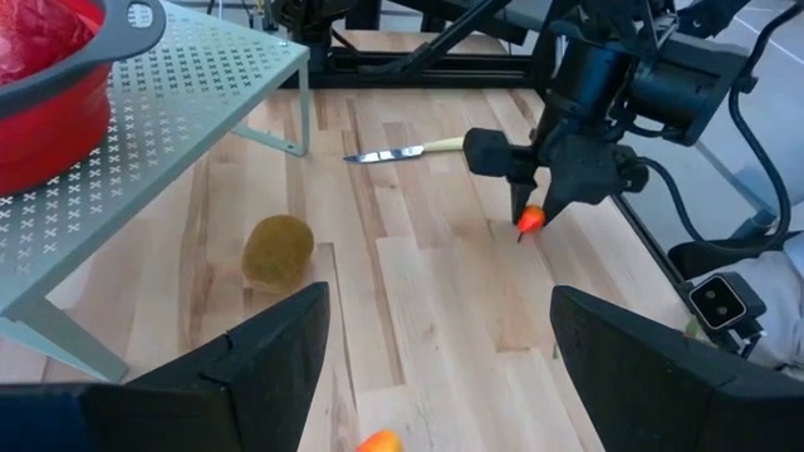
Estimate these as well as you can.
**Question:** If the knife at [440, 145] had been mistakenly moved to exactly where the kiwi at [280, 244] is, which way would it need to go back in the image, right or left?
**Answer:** right

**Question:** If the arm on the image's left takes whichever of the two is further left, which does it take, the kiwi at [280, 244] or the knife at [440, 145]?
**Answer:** the kiwi

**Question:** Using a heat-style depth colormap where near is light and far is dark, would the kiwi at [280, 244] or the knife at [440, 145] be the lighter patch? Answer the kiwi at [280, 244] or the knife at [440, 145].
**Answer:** the kiwi

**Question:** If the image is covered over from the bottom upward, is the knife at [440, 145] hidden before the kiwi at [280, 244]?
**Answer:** no

